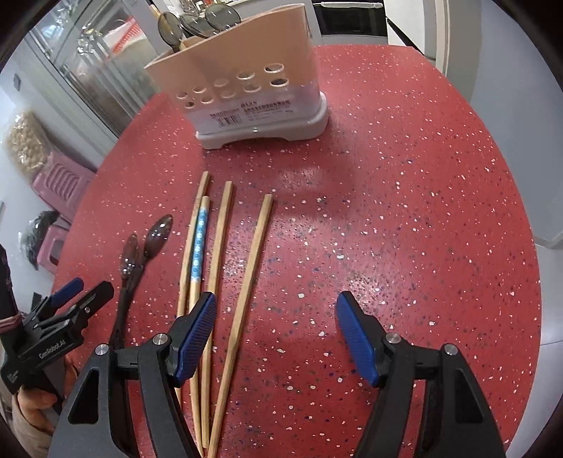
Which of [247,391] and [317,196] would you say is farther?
[317,196]

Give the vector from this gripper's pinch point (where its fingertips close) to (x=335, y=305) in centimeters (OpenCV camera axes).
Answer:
(3.7, 0.5, 0.2)

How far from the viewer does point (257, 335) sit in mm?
137

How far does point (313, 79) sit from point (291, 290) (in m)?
0.177

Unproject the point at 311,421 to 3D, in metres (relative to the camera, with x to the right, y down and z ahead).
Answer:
(0.023, 0.116, 0.102)

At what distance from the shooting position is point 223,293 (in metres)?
0.157

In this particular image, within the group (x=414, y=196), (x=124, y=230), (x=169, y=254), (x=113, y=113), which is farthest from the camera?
(x=113, y=113)

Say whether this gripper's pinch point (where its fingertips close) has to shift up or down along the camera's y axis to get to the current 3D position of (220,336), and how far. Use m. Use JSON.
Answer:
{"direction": "down", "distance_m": 0.033}

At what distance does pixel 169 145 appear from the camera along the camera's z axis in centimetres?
28.4

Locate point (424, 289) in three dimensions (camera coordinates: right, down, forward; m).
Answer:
(0.098, 0.032, 0.116)

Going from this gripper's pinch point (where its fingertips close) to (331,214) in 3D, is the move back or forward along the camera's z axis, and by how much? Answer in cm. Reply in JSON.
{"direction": "forward", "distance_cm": 2.9}

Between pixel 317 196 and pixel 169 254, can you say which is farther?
pixel 169 254

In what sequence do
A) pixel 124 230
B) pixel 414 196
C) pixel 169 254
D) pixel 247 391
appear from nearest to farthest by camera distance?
pixel 247 391, pixel 414 196, pixel 169 254, pixel 124 230

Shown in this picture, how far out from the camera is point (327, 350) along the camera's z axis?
12.1cm

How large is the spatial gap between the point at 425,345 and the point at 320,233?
0.110 meters

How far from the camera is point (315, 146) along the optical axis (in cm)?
19.2

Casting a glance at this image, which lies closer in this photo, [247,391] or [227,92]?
[247,391]

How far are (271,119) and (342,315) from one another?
0.584ft

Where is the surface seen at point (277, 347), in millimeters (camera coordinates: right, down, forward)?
(1, 70, 130)

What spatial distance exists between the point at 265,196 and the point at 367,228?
89 millimetres

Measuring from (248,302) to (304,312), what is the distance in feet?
0.133

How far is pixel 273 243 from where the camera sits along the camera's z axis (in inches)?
6.41

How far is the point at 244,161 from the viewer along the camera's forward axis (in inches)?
8.26

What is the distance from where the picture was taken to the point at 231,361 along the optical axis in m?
0.131

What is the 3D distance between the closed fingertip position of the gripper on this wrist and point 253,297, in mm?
27

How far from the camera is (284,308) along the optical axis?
140mm

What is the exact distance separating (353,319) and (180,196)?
209 millimetres
